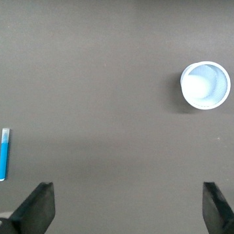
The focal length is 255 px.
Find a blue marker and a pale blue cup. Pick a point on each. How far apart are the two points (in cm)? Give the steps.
Blue marker: pixel (4, 154), depth: about 61.6 cm
Pale blue cup: pixel (206, 85), depth: about 56.5 cm
Gap across the image: about 50.6 cm
Depth gap = 61.6 - 56.5 = 5.1 cm
Distance = sqrt(gap across the image^2 + depth gap^2) = sqrt(50.6^2 + 5.1^2) = 50.9 cm
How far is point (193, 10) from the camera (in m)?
0.55
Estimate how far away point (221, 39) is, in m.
0.56
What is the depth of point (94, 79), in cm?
58.5
